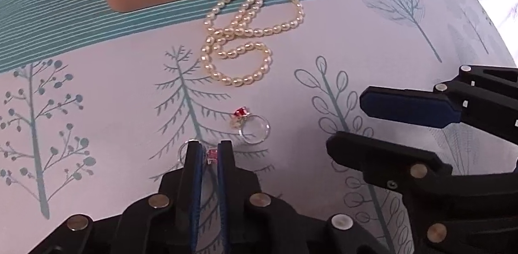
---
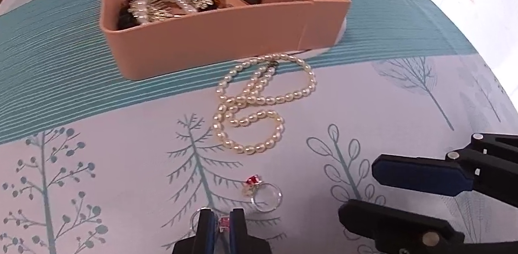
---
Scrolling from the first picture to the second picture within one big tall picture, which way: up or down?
up
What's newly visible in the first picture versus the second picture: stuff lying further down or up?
down
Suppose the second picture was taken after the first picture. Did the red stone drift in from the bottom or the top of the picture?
the top
